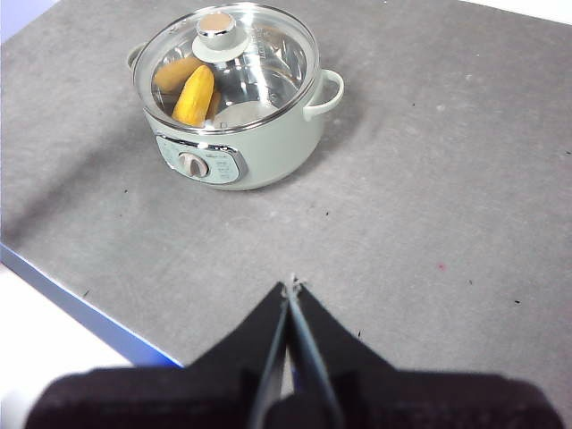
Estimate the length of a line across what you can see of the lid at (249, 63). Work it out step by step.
True size ≈ 23.4 cm
Edge pixels: (135, 86), (318, 50)
Size in pixels = √((318 - 135)² + (86 - 50)²) = 187 px
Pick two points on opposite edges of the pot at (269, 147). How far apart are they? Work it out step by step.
True size ≈ 23.9 cm
Edge pixels: (158, 146), (315, 41)
Size in pixels = √((315 - 158)² + (146 - 41)²) = 189 px
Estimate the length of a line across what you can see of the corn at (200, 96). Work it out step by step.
True size ≈ 4.2 cm
Edge pixels: (183, 89), (211, 101)
Size in pixels = √((211 - 183)² + (101 - 89)²) = 30 px
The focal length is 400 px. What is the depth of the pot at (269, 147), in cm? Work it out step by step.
Distance = focal length × true size / size in pixels = 400 × 23.9 / 189 = 50.6 cm
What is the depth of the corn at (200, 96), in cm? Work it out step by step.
Distance = focal length × true size / size in pixels = 400 × 4.2 / 30 = 56.0 cm
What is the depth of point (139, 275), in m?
0.52
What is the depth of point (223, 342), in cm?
8.9
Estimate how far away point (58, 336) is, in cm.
48.6
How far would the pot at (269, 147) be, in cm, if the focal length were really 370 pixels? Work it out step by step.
Distance = focal length × true size / size in pixels = 370 × 23.9 / 189 = 46.8 cm
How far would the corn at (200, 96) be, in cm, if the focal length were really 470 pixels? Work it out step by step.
Distance = focal length × true size / size in pixels = 470 × 4.2 / 30 = 65.8 cm
